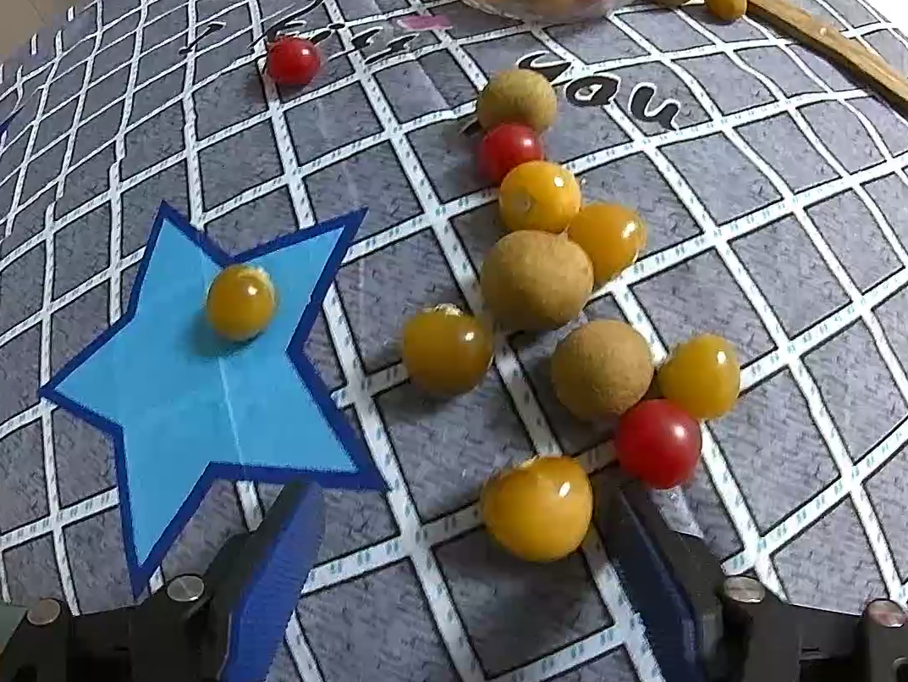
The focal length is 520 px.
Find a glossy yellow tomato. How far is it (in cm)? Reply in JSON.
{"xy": [536, 507], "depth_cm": 10.3}
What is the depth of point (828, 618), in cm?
6.4
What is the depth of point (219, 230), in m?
0.17
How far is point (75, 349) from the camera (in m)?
0.15
